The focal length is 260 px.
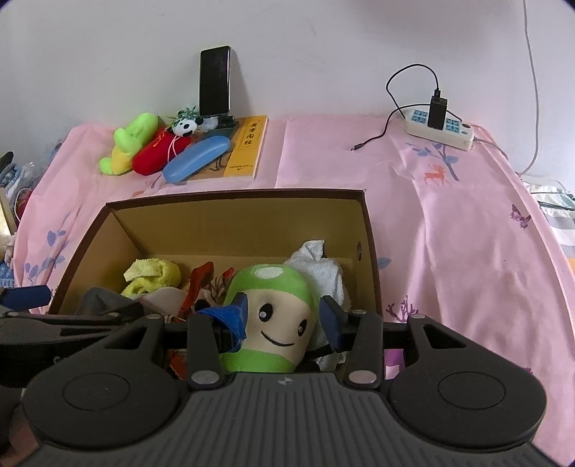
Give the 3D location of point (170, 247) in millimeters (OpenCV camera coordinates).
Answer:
(-162, 18, 348)

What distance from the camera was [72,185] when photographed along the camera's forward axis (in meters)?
0.503

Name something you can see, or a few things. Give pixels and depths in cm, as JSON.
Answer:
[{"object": "open cardboard box", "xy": [234, 198], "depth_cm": 28.0}, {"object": "white towel", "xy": [323, 268], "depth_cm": 24.7}, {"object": "green mushroom plush", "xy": [277, 316], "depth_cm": 18.5}]

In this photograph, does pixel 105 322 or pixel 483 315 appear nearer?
pixel 105 322

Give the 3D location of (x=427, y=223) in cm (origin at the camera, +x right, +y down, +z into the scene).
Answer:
(20.5, -1.6, 35.5)

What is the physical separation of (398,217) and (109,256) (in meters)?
0.407

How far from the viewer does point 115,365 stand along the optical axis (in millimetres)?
52

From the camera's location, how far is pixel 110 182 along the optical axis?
520mm

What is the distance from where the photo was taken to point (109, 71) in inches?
19.10

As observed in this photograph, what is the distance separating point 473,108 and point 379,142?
1.079ft

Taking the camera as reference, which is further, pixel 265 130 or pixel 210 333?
pixel 265 130

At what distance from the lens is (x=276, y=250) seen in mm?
336

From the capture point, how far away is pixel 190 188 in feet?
1.480

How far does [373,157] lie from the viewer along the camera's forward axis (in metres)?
0.476

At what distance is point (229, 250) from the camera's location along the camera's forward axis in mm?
345

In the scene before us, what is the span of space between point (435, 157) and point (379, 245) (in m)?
0.275

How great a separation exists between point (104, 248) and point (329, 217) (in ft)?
0.925

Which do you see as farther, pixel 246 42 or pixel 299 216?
pixel 246 42
